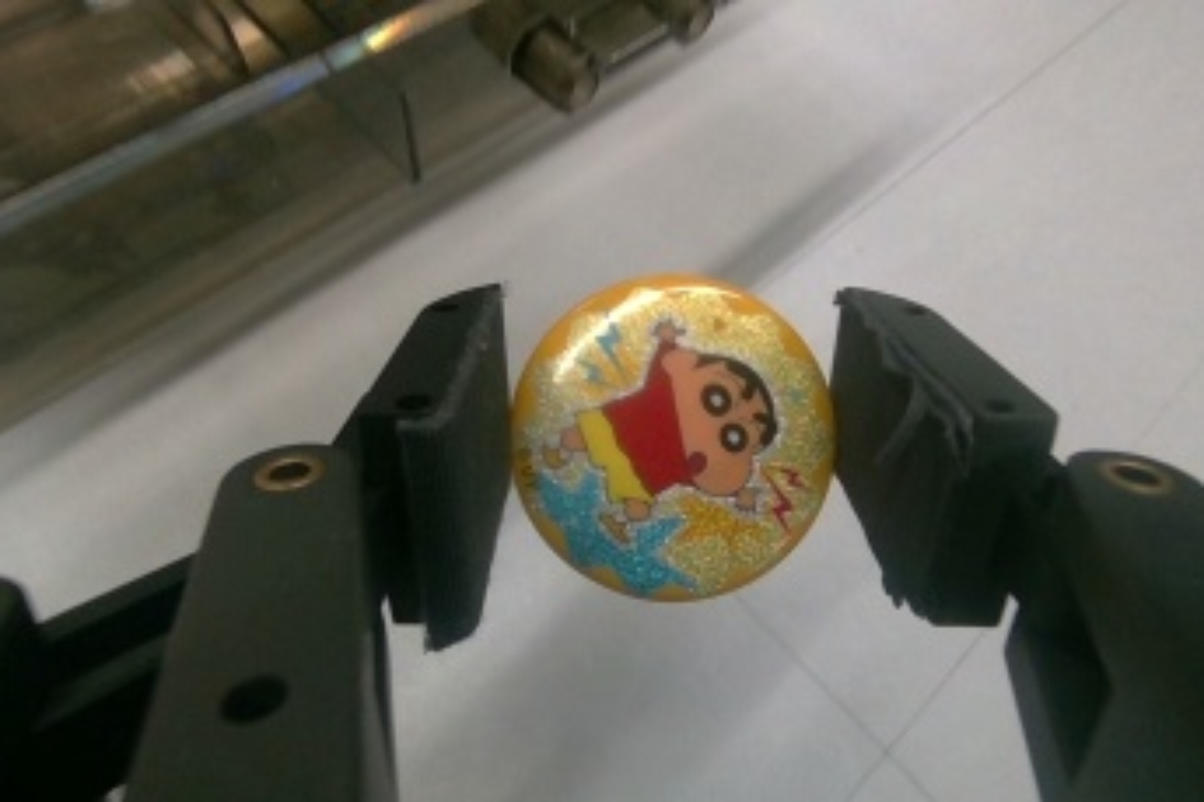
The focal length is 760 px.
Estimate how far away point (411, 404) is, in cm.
8.1
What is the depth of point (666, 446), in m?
0.092
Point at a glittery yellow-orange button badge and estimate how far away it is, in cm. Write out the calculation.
Position in the image: (673, 429)
Edge pixels: (672, 274), (672, 600)
Size in pixels = 600 - 274 = 326 px
True size: about 4.0 cm
Depth = focal length * true size / size in pixels = 760 * 4.0 / 326 = 9.3 cm
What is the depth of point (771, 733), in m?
0.150
